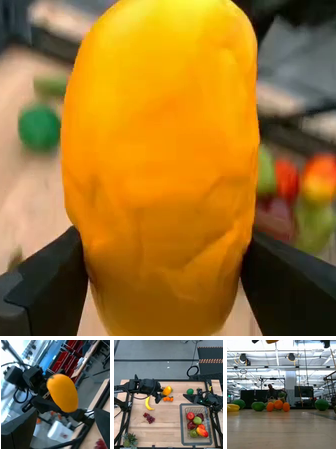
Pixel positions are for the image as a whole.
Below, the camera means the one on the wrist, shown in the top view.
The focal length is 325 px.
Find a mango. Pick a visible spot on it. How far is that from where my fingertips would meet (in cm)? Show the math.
Where the fingertips would meet: at (162, 239), depth ≈ 11.0 cm
Mango: at (159, 171), depth ≈ 7.6 cm
Forward = object depth - fingertip depth = 7.6 - 11.0 = -3.4 cm
Right of the fingertips ≈ -0.4 cm
Down from the fingertips ≈ -2.2 cm
Total distance = sqrt(forward^2 + right^2 + down^2) = sqrt((-3.4)^2 + (-0.4)^2 + (-2.2)^2) = 4.1 cm
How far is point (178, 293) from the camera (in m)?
0.090
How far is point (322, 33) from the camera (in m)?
2.884
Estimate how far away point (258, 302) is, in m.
0.088
